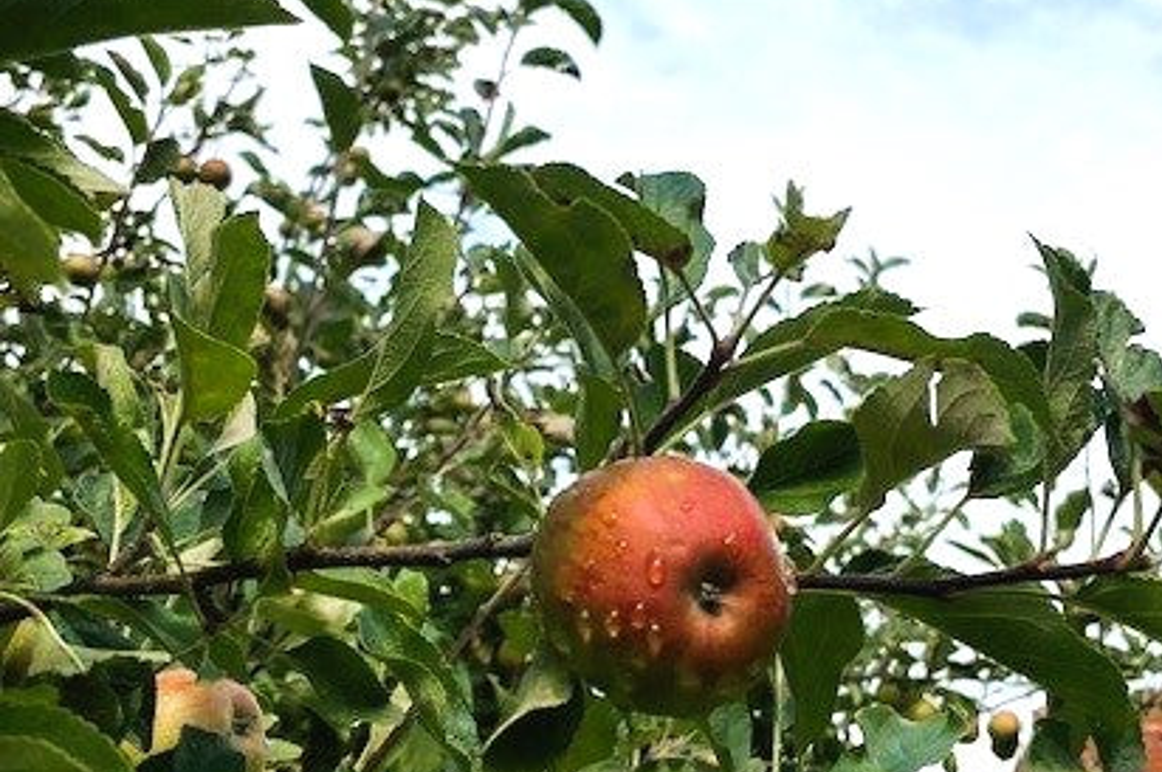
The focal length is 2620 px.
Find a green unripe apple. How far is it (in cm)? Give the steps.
Pixel: (210, 717)
Edges: (156, 688), (266, 745)
Span in the image = sqrt((266 - 156)^2 + (745 - 688)^2) = 124 px
True span: about 4.6 cm
Depth = focal length * true span / span in the image = 2620 * 4.6 / 124 = 97.2 cm
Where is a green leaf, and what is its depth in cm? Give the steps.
Pixel: (881, 339)
Edges: (754, 342), (1028, 359)
Span in the image = sqrt((1028 - 754)^2 + (359 - 342)^2) = 275 px
True span: about 8.3 cm
Depth = focal length * true span / span in the image = 2620 * 8.3 / 275 = 79.1 cm
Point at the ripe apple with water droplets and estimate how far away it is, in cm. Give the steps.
Pixel: (661, 584)
Edges: (571, 488), (754, 677)
Span in the image = sqrt((754 - 571)^2 + (677 - 488)^2) = 263 px
True span: about 8.0 cm
Depth = focal length * true span / span in the image = 2620 * 8.0 / 263 = 79.7 cm
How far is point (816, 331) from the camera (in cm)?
79.3
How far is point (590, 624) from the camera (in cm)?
79.1
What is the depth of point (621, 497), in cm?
79.7
